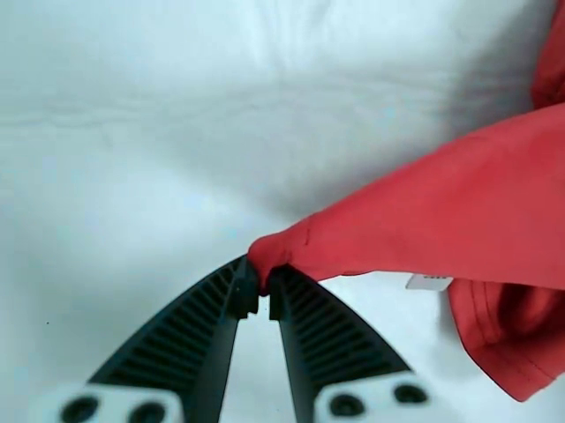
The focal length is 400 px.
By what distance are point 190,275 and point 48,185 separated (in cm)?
8.3

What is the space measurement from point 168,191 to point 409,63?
12.6cm

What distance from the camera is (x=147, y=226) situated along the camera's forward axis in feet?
0.668

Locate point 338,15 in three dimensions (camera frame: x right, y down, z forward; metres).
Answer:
(0.024, -0.082, 0.167)

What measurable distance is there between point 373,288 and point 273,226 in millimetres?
62

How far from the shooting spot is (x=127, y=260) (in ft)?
0.691

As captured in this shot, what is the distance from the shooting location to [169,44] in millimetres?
175

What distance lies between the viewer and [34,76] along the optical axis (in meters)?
0.182

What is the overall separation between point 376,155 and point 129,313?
15.7cm

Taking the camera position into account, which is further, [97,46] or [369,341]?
[97,46]

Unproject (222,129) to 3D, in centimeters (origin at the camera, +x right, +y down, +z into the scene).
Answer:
(-2.8, -3.9, 18.5)

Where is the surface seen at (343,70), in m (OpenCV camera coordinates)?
(0.027, -0.062, 0.174)

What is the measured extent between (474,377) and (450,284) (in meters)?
0.063

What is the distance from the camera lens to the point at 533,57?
0.553 feet

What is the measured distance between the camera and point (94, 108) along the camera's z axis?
186mm

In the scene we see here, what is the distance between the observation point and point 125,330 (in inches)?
8.88

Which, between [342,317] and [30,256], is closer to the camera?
[342,317]

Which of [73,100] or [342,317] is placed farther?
[73,100]

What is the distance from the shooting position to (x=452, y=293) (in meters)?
0.205

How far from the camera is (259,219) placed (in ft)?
0.654
